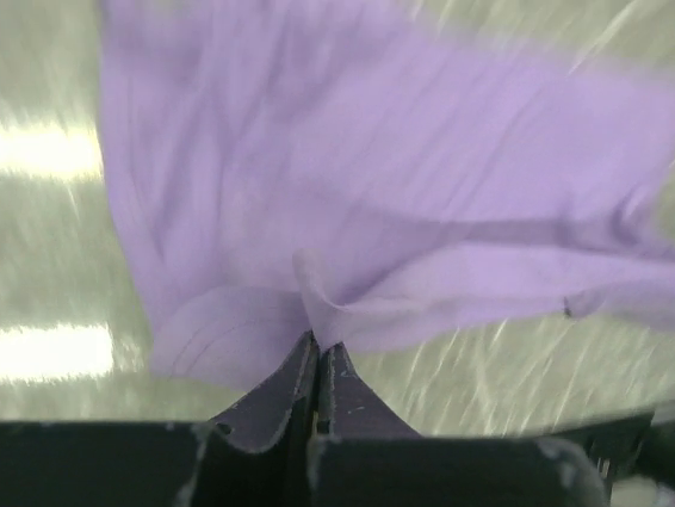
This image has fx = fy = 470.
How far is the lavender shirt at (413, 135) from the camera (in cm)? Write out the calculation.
Physical size ≈ 27.3 cm
Endpoints: (413, 23), (413, 342)
Size in pixels = 342 − 23 = 319 px
Depth = focal length × physical size / size in pixels = 470 × 27.3 / 319 = 40.2 cm
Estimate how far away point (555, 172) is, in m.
0.459
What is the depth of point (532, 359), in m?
0.493
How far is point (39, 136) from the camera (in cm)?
29.8
